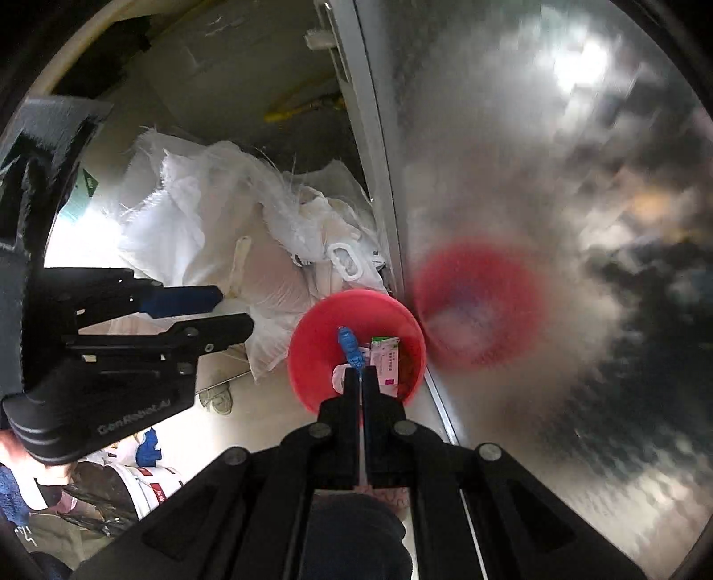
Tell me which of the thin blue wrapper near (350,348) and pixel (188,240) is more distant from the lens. thin blue wrapper near (350,348)
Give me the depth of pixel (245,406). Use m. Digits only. 0.646
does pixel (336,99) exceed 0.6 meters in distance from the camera no
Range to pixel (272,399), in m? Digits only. 0.638
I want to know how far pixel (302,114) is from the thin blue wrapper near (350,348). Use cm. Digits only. 42.5
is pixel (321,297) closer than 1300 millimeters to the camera yes
